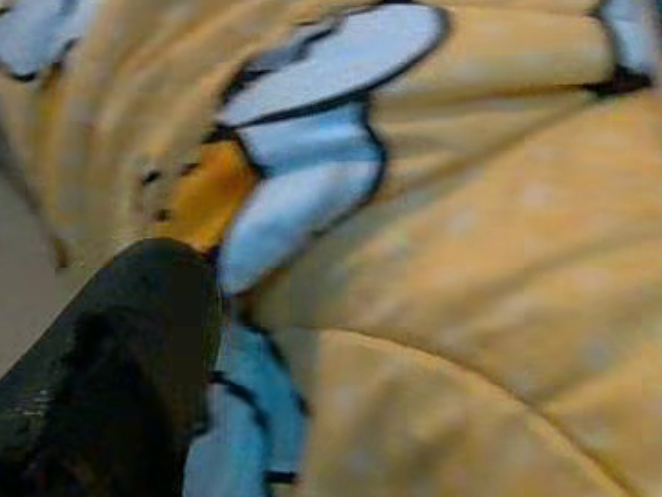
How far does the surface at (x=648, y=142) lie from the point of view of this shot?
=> Estimated at 26.7 cm.
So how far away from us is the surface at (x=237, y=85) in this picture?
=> Approximately 34.8 cm.
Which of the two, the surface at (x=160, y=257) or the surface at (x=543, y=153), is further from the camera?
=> The surface at (x=543, y=153), it's more distant.
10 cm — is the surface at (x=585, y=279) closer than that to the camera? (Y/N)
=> N
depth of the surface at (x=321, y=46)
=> Depth: 32.5 cm.
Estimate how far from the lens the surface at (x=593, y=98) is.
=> Depth: 29.0 cm.
